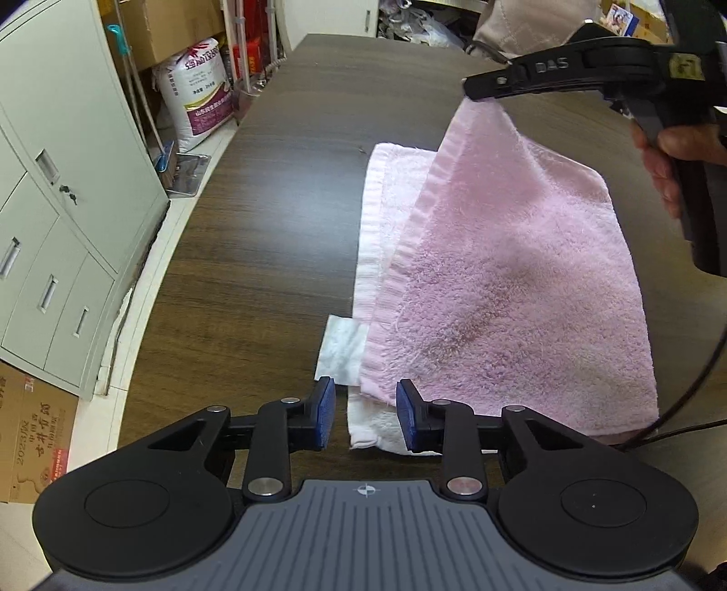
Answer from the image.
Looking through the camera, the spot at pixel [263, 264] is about 22.1 cm away.
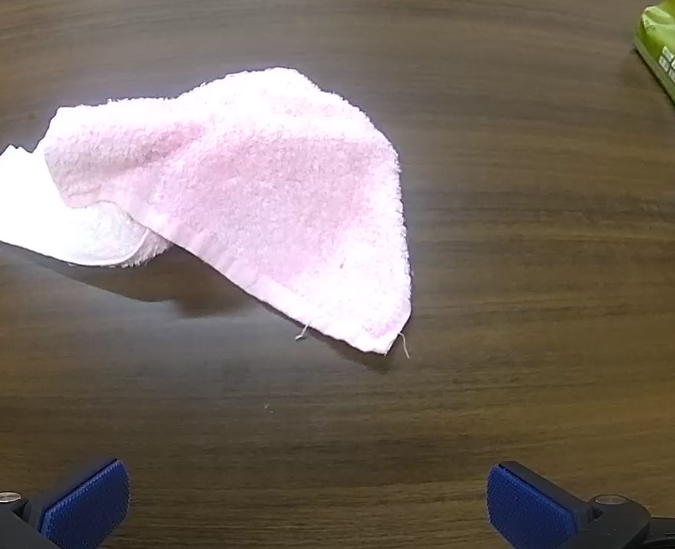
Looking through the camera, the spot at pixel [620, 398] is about 27.6 cm away.
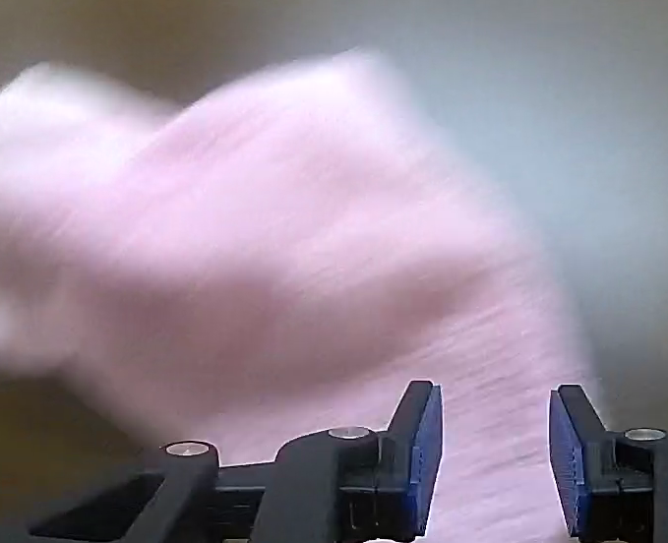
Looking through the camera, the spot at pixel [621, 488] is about 8.9 cm away.
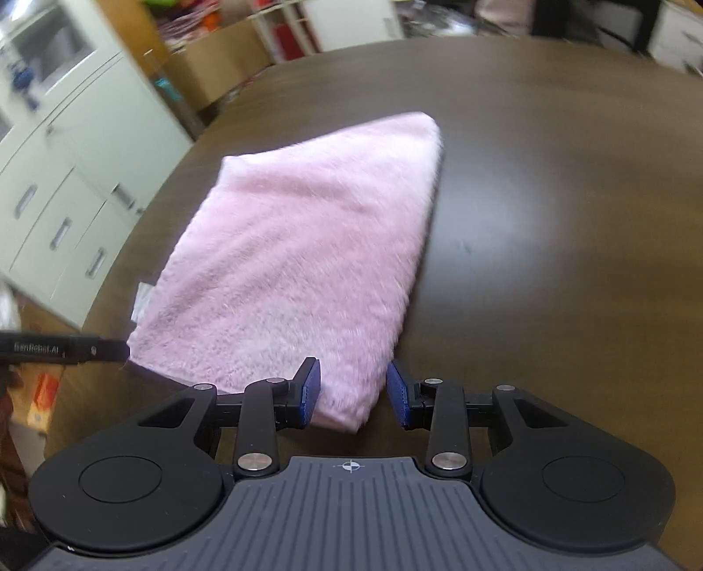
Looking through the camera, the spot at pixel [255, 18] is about 113.7 cm away.
